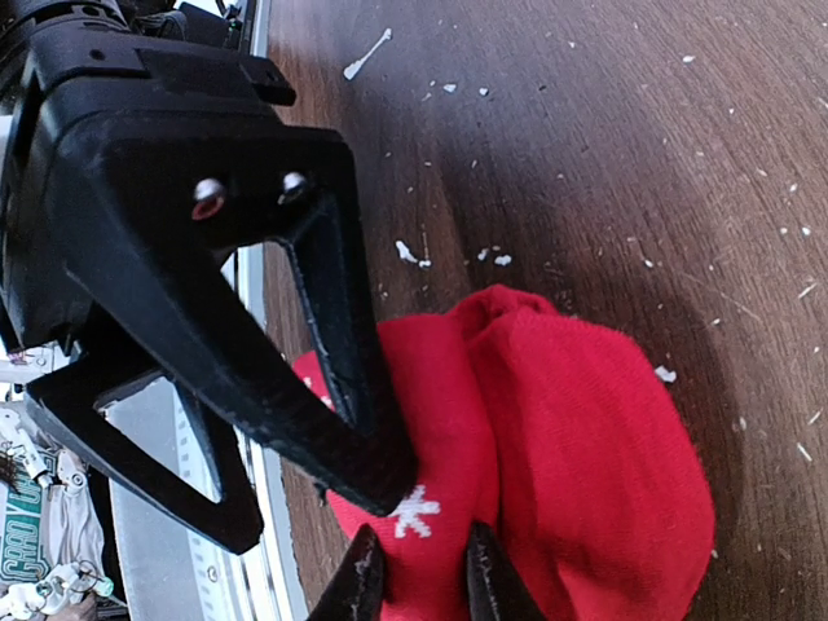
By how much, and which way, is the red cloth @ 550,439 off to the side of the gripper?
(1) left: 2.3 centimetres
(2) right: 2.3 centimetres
2
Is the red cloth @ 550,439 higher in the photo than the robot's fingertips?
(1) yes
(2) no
1
